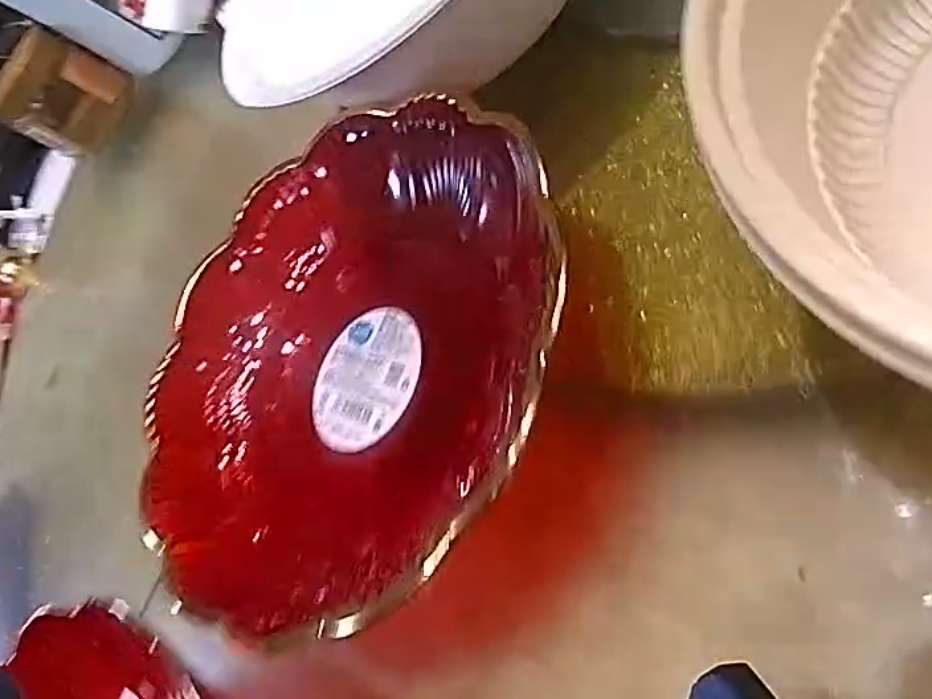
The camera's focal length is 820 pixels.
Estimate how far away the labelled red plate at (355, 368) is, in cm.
21.9
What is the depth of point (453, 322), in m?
0.218
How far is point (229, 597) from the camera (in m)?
0.221
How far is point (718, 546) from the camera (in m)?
0.182
